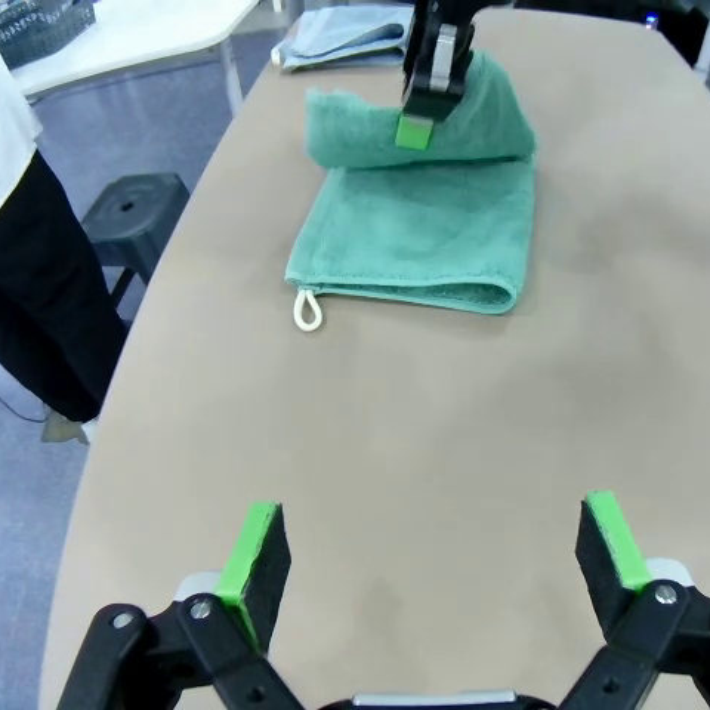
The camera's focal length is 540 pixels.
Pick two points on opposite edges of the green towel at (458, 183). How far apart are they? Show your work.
Real size ≈ 18.3 cm
Edges: (322, 189), (535, 180)
Size in the image = sqrt((535 - 322)^2 + (189 - 180)^2) = 213 px
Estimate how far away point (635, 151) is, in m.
0.49
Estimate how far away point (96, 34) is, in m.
0.83
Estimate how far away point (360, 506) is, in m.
0.29
